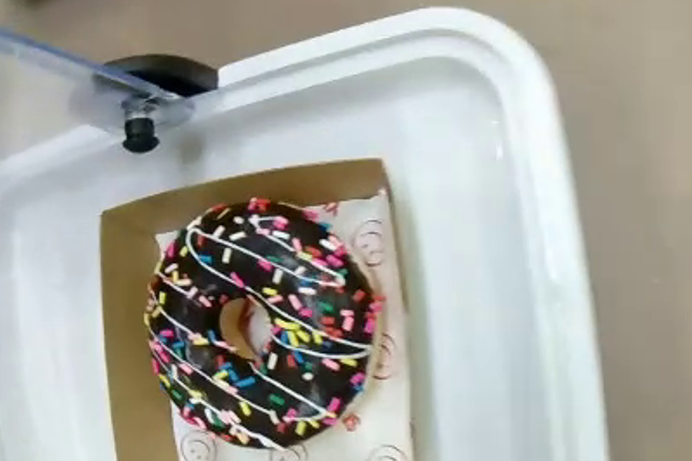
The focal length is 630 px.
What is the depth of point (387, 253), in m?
0.234
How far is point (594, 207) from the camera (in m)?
0.222
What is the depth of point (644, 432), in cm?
21.8
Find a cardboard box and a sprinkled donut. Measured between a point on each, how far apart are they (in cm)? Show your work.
Cardboard box: at (143, 432), depth ≈ 26.0 cm
Sprinkled donut: at (266, 253), depth ≈ 21.6 cm
Difference across the image ≈ 9.6 cm
Depth difference = 26.0 - 21.6 = 4.4 cm
Straight-line distance = √(difference across the image² + depth difference²) = √(9.6² + 4.4²) = 10.6 cm
